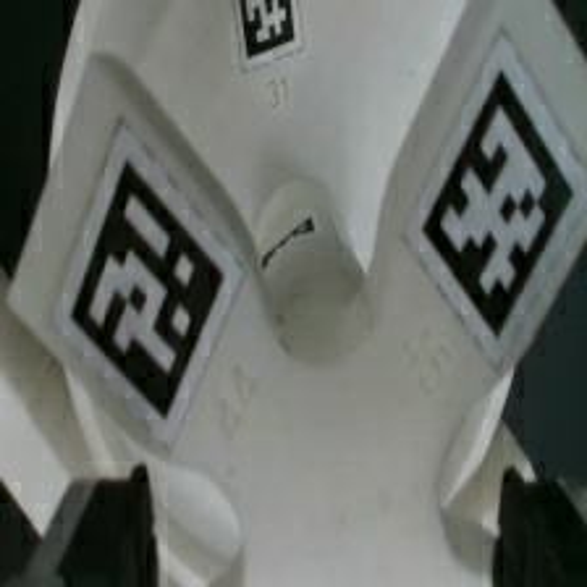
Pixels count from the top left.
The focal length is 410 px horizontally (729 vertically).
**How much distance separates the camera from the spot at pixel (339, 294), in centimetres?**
Roughly 9.7 cm.

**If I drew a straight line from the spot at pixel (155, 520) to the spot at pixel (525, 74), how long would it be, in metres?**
I'd say 0.180 m.

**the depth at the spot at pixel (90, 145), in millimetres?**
Its depth is about 69 mm.

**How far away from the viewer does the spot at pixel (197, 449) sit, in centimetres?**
7.9 cm, roughly.

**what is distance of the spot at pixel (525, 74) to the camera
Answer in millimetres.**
It's roughly 71 mm from the lens.

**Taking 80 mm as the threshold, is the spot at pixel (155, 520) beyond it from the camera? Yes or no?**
yes

